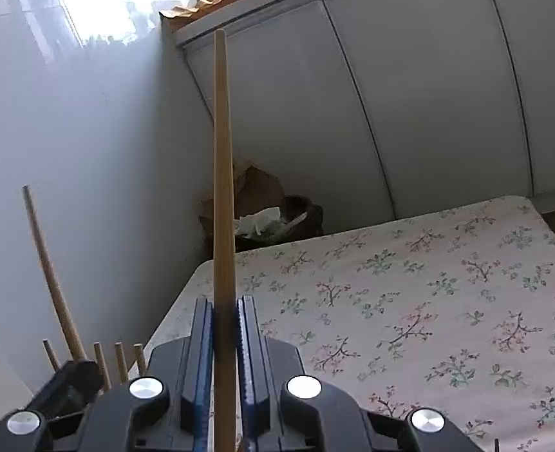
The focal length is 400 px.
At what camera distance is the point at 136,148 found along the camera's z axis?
762 millimetres

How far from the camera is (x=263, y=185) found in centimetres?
92.3

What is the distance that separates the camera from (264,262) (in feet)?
2.15

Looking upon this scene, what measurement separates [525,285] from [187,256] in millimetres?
678

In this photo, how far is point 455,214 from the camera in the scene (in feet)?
1.85

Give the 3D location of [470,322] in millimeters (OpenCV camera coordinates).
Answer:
(210, 103, 384)

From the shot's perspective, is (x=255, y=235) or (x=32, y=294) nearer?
(x=32, y=294)

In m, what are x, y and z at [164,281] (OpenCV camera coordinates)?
(-0.226, 0.113, 0.774)

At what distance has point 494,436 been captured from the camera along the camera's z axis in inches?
10.29

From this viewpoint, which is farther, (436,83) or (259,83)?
(259,83)

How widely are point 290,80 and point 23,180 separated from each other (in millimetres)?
669

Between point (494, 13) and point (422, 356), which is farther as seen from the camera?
point (494, 13)

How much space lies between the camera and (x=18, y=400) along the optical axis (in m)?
0.33

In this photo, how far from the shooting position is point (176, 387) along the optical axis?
3.34 inches

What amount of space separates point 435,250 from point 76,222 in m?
0.55

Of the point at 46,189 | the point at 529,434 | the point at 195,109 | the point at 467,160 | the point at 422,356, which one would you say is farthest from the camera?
the point at 195,109

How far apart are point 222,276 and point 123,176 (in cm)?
66.8

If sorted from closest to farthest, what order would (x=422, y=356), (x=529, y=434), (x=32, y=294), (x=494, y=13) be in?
(x=529, y=434), (x=422, y=356), (x=32, y=294), (x=494, y=13)

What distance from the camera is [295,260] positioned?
2.051ft

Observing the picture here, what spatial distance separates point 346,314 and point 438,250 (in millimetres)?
156

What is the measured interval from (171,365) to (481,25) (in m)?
0.96

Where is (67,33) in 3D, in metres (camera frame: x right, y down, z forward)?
(-0.391, -0.370, 0.616)

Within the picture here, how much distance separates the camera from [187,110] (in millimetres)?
957
